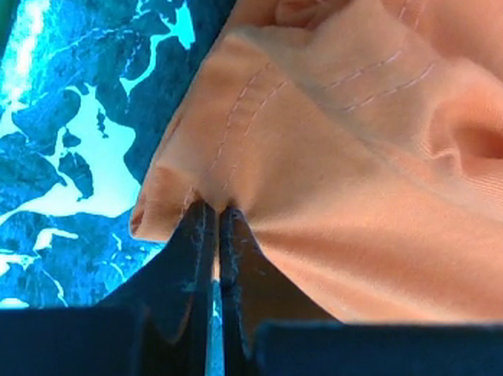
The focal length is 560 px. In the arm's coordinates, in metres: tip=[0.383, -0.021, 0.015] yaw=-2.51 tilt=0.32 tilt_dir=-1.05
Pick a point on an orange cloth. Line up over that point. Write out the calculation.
Orange cloth: at (434, 105)
Going straight down, the gripper lands at: (219, 223)
Gap right in the image ≈ 0.047 m
Gap up in the image ≈ 0.039 m
Image right, in the arm's axes = (cos(yaw), sin(yaw)) = (cos(-2.51), sin(-2.51)) = (-0.807, -0.590)
Image up, in the arm's axes = (-sin(yaw), cos(yaw)) = (0.590, -0.807)
Move = gap right * image right + gap up * image up = 0.047 * (-0.807, -0.590) + 0.039 * (0.590, -0.807) = (-0.015, -0.059) m
New position = tip + move = (0.383, -0.021) + (-0.015, -0.059) = (0.368, -0.080) m
Distance to move = sqrt((-0.015)^2 + (-0.059)^2) = 0.061 m
Lined up before the move (within 0.02 m)? 0.061 >= 0.02, so no
